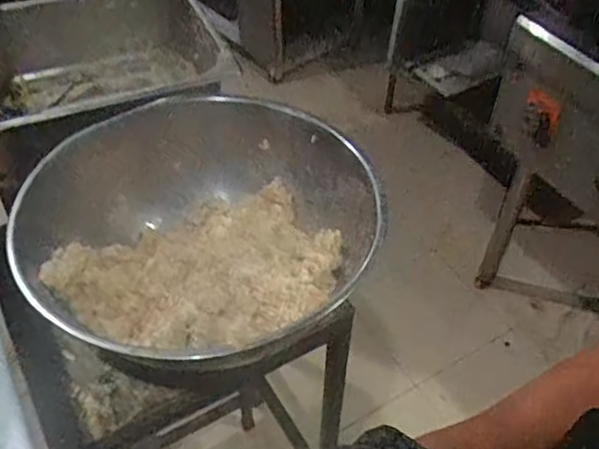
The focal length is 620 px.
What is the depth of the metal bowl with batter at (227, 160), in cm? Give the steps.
Edge pixels: (4, 235), (385, 235)
Real size ≈ 35.2 cm
Size in the image = 385 - 4 = 381 px
Distance = focal length · real size / size in the image = 620 · 35.2 / 381 = 57.3 cm
